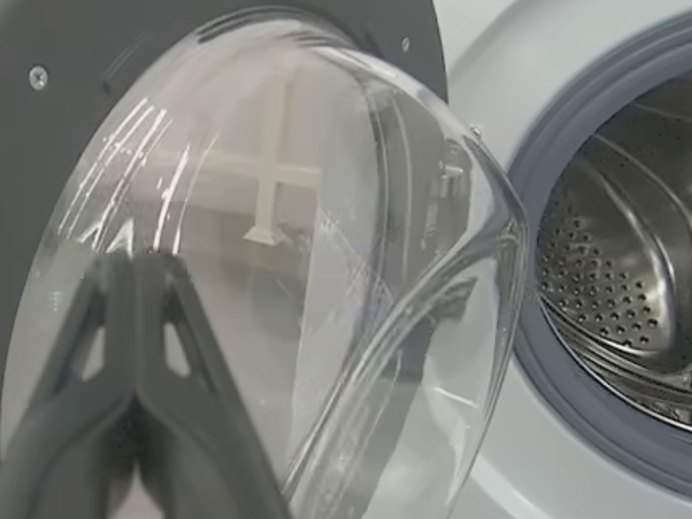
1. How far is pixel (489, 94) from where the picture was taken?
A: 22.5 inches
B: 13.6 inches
A
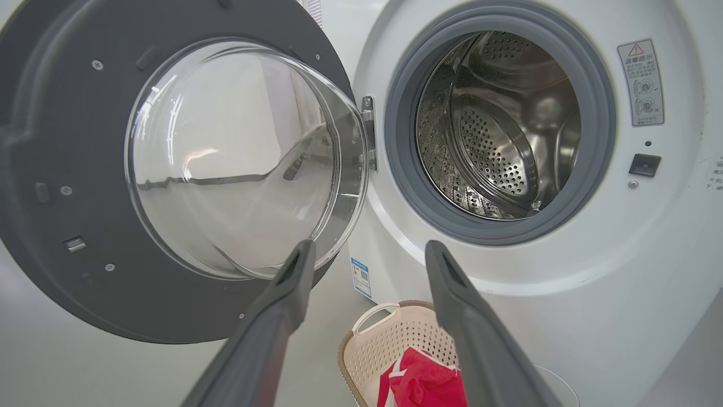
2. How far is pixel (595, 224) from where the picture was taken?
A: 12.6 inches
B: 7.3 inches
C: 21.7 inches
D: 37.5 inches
A
